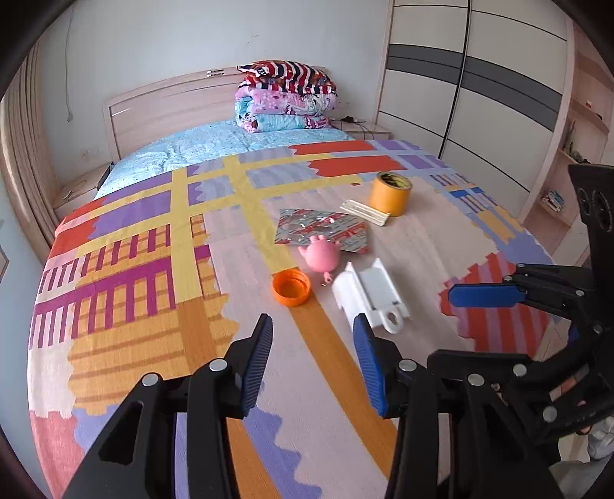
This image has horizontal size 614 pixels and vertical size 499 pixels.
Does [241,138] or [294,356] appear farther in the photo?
[241,138]

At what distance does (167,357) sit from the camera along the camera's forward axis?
0.141 m

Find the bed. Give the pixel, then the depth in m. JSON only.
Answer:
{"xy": [154, 269], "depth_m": 0.192}

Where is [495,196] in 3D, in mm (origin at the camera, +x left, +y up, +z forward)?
(-1341, 488, 1300)

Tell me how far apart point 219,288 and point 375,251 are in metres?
0.154

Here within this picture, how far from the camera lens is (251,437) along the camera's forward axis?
115 mm

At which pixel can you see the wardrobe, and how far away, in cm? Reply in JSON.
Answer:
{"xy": [472, 100], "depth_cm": 113.0}

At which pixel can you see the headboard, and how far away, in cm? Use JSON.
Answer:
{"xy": [165, 108], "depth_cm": 117.8}

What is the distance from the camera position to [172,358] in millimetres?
141

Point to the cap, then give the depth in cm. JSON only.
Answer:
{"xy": [291, 287], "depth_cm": 19.3}

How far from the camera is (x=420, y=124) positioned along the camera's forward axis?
164.4 centimetres

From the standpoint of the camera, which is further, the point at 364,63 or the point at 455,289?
the point at 364,63

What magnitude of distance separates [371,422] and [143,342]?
7.09 inches

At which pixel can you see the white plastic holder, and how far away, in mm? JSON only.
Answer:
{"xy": [370, 298], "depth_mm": 171}

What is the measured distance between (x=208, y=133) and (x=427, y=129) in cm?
173.1

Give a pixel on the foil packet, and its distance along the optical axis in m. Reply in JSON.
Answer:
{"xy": [326, 227], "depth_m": 0.238}

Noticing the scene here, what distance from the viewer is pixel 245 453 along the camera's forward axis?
10.6 centimetres

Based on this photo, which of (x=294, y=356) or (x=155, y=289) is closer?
(x=294, y=356)

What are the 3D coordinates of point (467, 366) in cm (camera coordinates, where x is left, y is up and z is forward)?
(-7.3, -4.9, 8.6)

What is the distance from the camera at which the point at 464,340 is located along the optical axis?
171mm

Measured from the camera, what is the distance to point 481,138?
1.222m

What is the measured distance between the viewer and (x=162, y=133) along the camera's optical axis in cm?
130.3

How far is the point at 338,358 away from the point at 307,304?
0.166 ft
